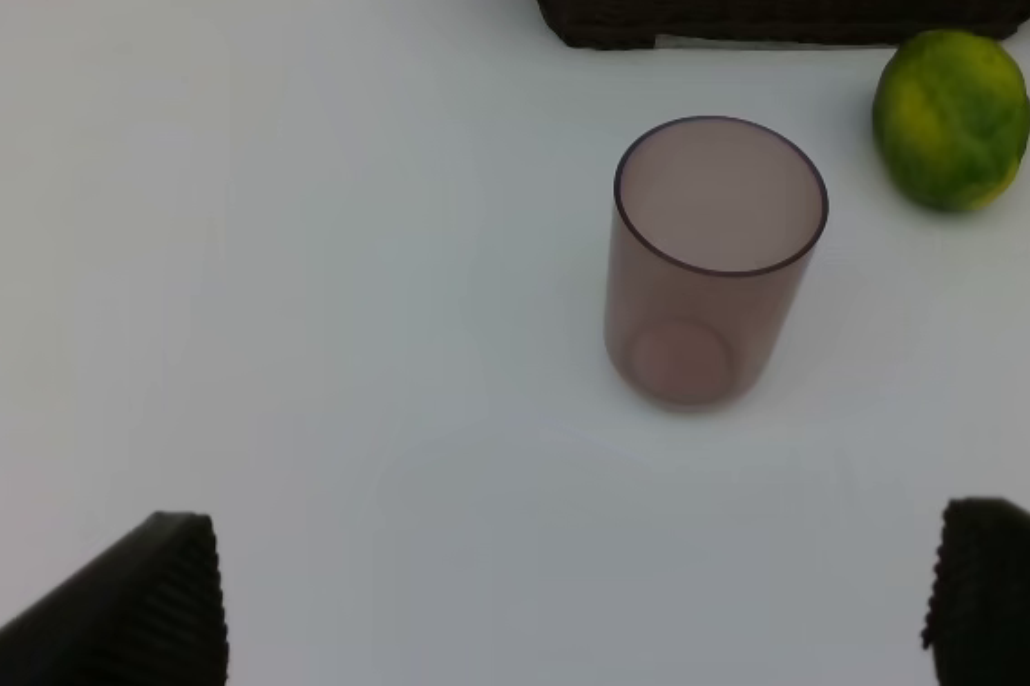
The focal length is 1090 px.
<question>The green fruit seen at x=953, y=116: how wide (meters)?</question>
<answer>0.063 m</answer>
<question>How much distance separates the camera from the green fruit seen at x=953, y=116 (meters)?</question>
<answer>0.430 m</answer>
